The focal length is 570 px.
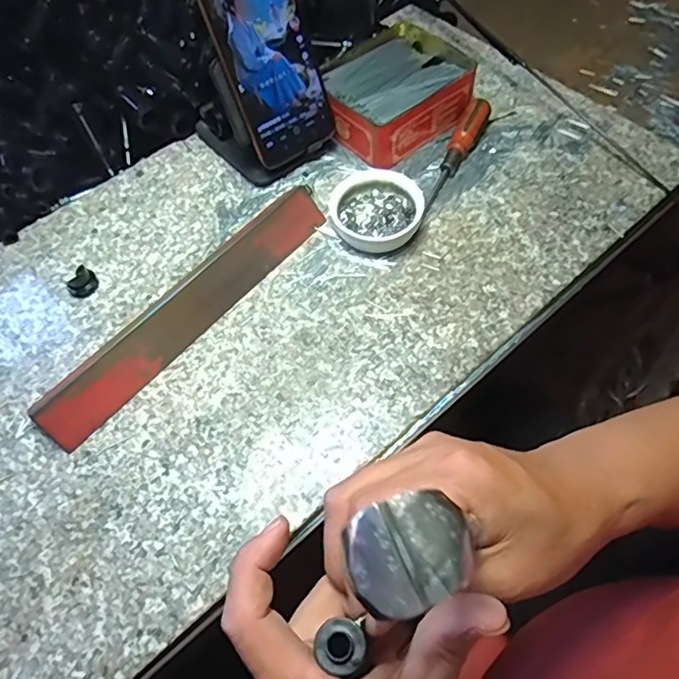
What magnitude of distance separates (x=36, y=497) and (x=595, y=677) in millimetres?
347

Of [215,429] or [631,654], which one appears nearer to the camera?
[631,654]

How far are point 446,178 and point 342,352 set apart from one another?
7.58 inches

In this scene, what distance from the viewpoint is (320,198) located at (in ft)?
1.63

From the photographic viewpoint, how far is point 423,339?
16.31 inches

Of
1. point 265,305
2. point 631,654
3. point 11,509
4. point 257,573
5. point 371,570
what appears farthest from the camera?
point 265,305

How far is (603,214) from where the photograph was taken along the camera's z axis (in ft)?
1.53

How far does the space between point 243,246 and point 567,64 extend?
433 millimetres

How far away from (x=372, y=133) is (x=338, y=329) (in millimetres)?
177

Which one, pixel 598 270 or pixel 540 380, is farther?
pixel 540 380

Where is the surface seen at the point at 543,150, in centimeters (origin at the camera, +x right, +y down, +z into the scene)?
(18.3, -17.0, 51.1)

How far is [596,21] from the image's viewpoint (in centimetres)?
65.2

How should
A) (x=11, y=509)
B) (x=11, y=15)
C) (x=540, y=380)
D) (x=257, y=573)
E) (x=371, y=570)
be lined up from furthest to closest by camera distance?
(x=540, y=380), (x=11, y=15), (x=11, y=509), (x=257, y=573), (x=371, y=570)

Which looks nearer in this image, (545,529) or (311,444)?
(545,529)

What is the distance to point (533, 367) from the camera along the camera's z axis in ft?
2.99

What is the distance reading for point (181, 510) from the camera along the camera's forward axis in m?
0.36

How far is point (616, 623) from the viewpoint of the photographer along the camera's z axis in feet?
1.08

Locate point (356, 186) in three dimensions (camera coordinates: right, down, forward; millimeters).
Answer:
(14, -128, 477)

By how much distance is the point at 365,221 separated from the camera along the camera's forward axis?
466 millimetres

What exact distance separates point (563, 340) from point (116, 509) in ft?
2.45

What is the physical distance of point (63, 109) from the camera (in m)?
0.50

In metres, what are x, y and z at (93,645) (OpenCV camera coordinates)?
(-0.140, 0.173, 0.324)

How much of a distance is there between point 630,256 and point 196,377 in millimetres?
729
